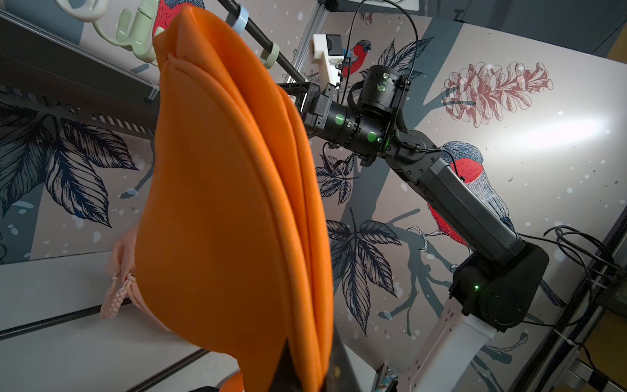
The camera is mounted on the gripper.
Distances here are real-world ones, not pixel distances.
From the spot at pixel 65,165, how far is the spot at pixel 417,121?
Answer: 88.2 cm
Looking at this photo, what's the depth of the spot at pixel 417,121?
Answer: 69.2 cm
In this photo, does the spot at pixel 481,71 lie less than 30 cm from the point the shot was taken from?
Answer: No
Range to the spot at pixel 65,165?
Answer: 50.7 cm
